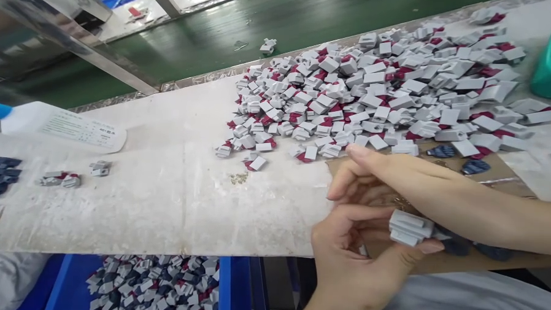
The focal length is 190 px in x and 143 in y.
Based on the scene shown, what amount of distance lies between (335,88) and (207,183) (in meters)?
0.263

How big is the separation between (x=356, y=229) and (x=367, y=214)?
40 millimetres

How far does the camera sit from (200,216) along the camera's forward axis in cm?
29.6

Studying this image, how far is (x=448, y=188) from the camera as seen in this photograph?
0.119 m

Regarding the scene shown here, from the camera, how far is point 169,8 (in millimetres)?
517

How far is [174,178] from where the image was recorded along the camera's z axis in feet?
1.077

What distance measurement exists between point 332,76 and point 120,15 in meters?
1.141

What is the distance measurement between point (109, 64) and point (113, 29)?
0.685 meters

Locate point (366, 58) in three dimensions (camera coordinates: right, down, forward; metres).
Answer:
(0.122, -0.173, 0.250)

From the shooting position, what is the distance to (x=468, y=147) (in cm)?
23.0

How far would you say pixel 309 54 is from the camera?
0.912 ft

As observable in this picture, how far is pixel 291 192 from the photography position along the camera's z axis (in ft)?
0.901

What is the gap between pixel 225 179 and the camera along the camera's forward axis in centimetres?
30.6

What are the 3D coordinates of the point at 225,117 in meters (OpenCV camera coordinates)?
(-0.096, -0.095, 0.352)

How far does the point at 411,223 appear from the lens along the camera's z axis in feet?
0.459

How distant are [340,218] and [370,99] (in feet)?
0.649

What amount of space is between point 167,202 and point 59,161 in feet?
1.154

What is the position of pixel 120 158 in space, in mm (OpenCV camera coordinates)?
(-316, 8, 377)
